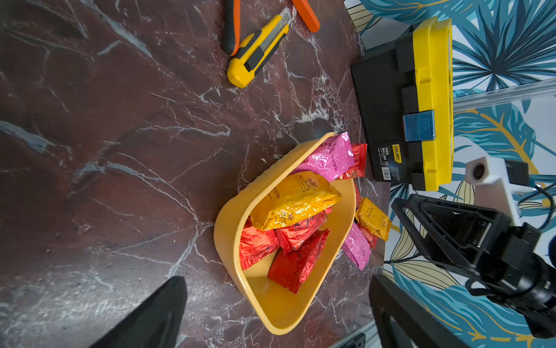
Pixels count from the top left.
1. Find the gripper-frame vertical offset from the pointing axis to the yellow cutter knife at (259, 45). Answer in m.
0.11 up
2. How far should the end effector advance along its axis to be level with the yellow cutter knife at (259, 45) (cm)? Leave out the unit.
23
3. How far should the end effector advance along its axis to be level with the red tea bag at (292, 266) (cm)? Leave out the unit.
12
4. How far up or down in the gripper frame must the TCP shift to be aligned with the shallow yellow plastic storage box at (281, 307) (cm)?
16 down
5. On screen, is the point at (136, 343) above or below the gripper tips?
below
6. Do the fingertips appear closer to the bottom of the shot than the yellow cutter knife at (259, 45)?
yes
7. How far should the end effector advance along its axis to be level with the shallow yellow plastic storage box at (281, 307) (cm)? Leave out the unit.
8
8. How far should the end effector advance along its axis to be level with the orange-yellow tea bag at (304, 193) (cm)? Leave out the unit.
13
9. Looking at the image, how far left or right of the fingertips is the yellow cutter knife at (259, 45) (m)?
0.02 to the left
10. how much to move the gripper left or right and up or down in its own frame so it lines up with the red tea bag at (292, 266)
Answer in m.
0.02 to the right, 0.14 down
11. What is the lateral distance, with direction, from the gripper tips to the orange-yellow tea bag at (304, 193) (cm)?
3 to the right
